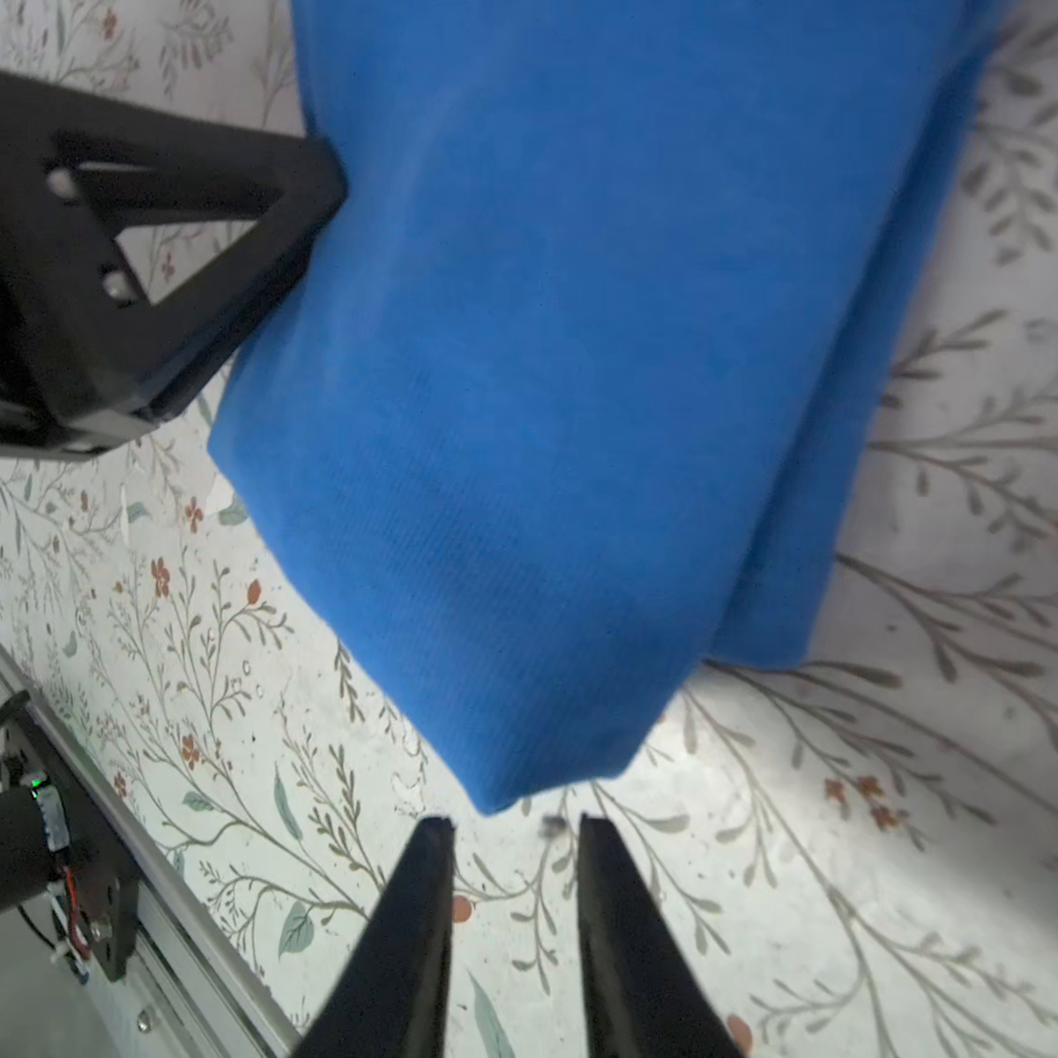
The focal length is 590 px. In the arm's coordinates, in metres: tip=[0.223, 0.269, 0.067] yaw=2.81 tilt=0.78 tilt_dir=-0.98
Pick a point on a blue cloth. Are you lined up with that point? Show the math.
Blue cloth: at (548, 406)
Where the gripper would land, going straight down: (597, 786)
Offset right in the picture ≈ -0.005 m
Offset up in the picture ≈ 0.069 m
Picture right, in the arm's axes = (cos(yaw), sin(yaw)) = (cos(2.81), sin(2.81)) = (-0.946, 0.326)
Picture up, in the arm's axes = (-sin(yaw), cos(yaw)) = (-0.326, -0.946)
Move = offset right × picture right + offset up × picture up = -0.005 × (-0.946, 0.326) + 0.069 × (-0.326, -0.946) = (-0.018, -0.067) m
Target = tip + move = (0.223, 0.269) + (-0.018, -0.067) = (0.205, 0.202) m
Length of the move = √((-0.018)² + (-0.067)²) = 0.069 m
Lined up (within 0.02 m)? 0.069 ≥ 0.02, so no
